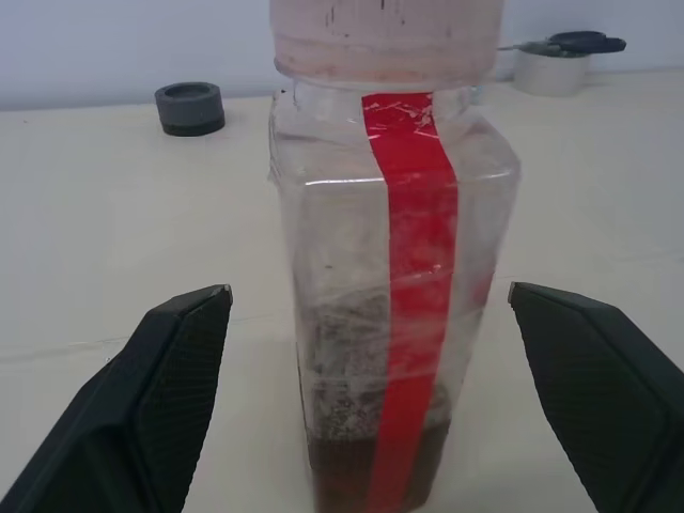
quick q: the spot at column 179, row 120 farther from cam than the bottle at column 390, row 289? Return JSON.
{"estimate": true}

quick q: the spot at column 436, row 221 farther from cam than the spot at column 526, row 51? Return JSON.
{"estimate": false}

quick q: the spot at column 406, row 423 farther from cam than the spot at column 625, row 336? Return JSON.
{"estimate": true}

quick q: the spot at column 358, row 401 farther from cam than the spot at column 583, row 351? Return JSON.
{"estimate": true}

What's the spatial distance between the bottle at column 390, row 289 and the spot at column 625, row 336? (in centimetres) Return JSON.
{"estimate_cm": 4.0}

